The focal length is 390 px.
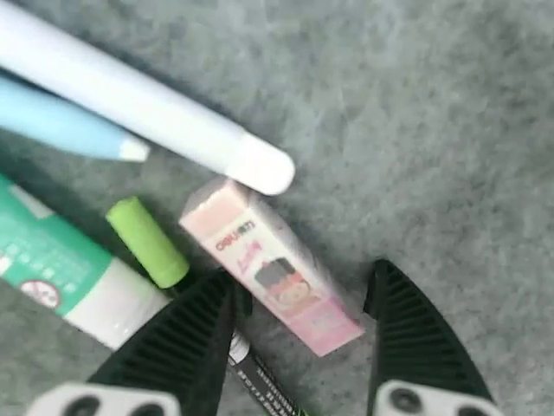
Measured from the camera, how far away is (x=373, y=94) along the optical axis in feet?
0.32

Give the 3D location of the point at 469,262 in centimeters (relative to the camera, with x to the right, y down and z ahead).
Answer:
(5.9, 1.7, 12.5)

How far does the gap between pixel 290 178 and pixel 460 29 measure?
0.05 metres

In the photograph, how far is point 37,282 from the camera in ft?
0.30

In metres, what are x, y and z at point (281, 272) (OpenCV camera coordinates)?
(-0.001, 0.017, 0.105)

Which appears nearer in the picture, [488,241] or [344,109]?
[344,109]

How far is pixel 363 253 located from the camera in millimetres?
120

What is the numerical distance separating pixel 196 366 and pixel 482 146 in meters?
0.09

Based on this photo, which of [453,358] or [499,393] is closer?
[453,358]

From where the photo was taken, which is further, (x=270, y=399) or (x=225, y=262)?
(x=270, y=399)

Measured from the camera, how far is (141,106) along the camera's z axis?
0.09m

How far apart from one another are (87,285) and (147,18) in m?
0.06

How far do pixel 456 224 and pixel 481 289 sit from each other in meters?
0.03

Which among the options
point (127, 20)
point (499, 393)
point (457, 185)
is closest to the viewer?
point (127, 20)

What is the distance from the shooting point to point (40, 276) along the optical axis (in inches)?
3.62

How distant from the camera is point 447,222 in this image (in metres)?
0.12

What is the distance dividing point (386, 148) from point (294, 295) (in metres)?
0.05

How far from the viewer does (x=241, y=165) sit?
93 mm

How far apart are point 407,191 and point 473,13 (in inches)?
1.83

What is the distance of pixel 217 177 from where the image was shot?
0.10m

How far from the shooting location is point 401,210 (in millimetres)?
114

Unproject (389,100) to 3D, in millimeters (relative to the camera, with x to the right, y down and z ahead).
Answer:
(26, -28, 99)

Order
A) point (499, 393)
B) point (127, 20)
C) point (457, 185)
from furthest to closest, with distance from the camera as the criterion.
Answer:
point (499, 393)
point (457, 185)
point (127, 20)
